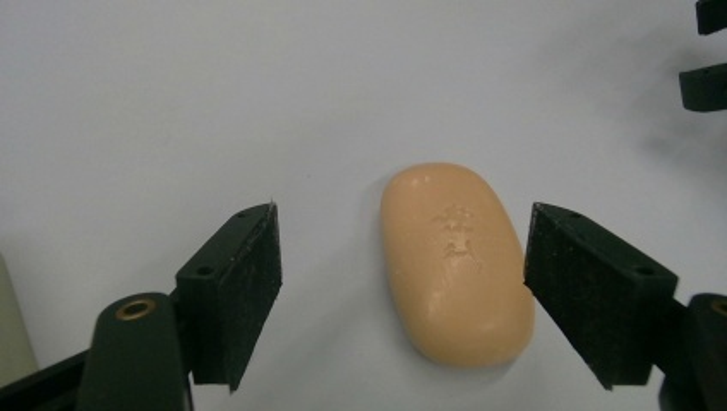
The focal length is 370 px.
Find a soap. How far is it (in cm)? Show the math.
Pixel: (455, 261)
Endpoints: (431, 163), (478, 366)
Apparent size = √((478 - 431)² + (366 - 163)²) = 208 px
Real size ≈ 8.9 cm
Depth = focal length × real size / apparent size = 370 × 8.9 / 208 = 15.8 cm
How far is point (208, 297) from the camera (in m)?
0.067
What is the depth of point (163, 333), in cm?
6.0
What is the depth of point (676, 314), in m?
0.065
